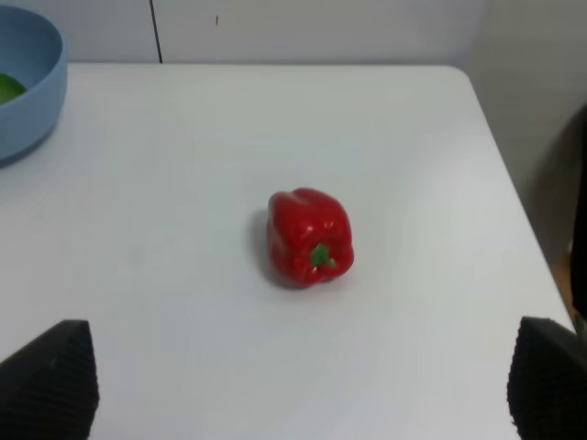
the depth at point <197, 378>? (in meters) 0.425 meters
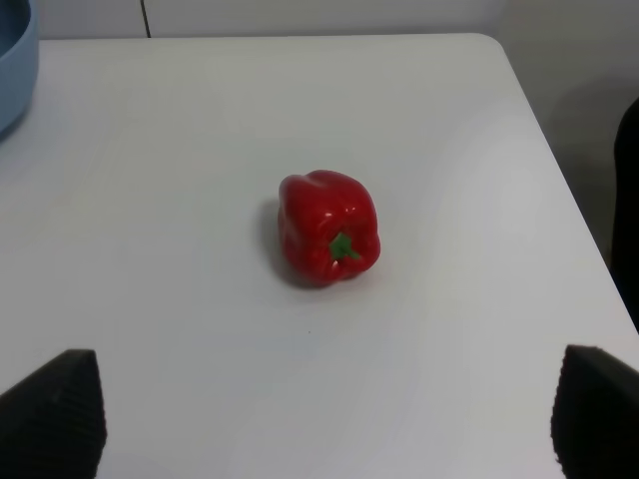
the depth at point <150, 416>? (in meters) 0.385 meters
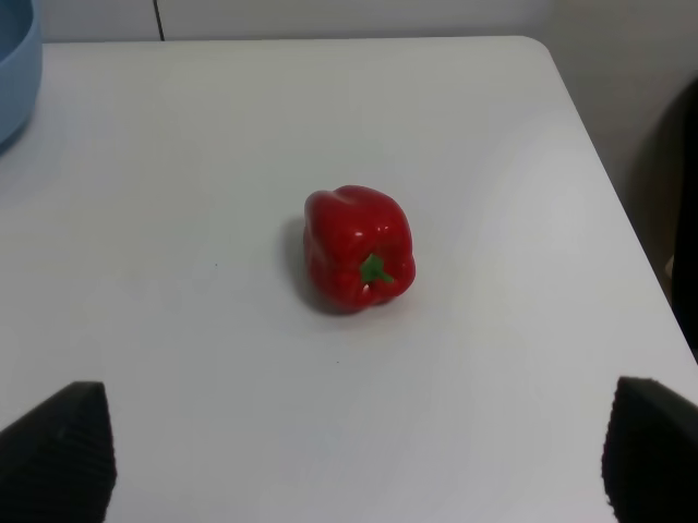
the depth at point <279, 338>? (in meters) 0.439 meters
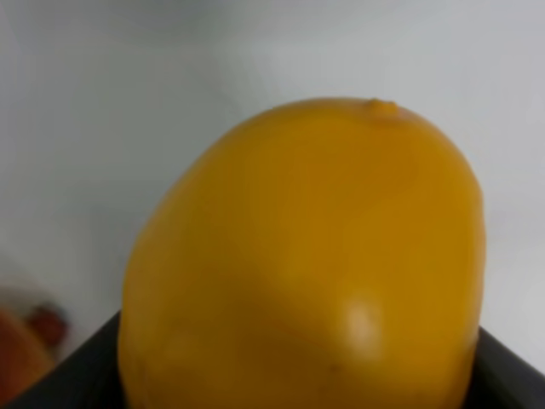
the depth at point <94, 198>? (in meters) 0.231 meters
